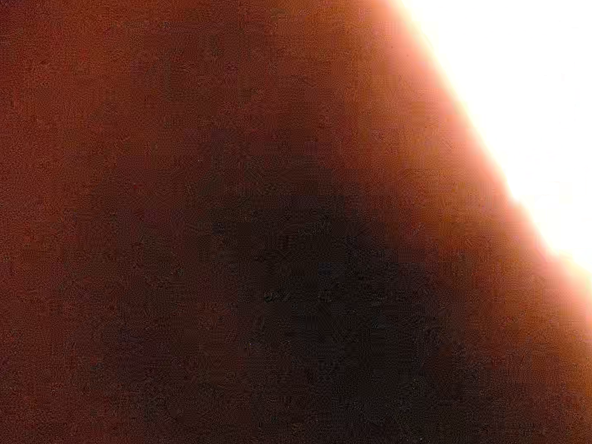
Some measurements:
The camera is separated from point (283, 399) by 59mm.
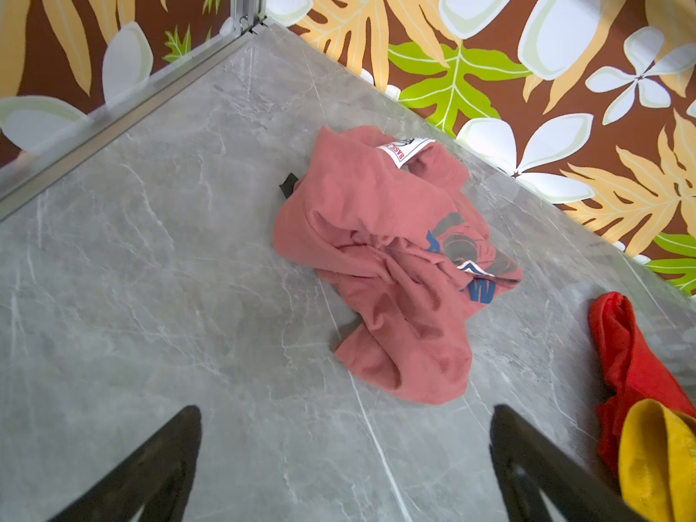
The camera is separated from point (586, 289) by 395mm.
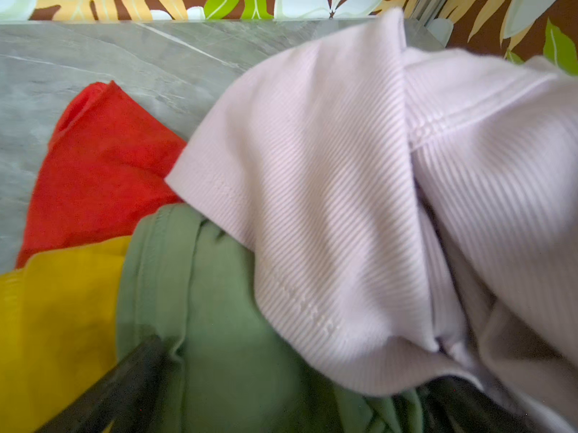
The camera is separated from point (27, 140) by 185mm.
